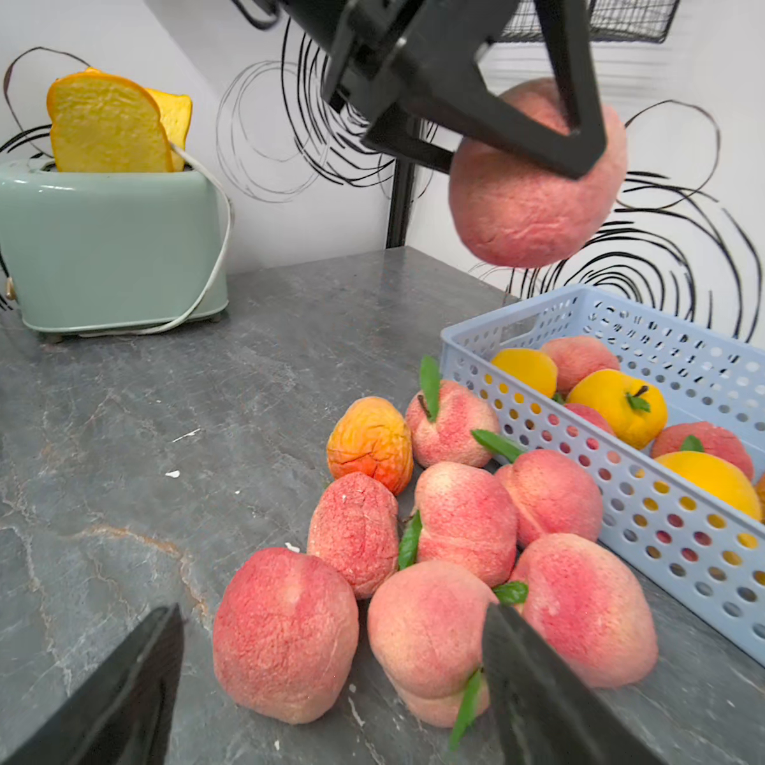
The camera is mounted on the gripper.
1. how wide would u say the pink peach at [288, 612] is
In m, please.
0.068
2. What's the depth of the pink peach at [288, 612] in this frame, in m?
0.196
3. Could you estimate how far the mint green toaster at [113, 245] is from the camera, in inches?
17.8
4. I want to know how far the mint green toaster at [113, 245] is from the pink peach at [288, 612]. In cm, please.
40.4
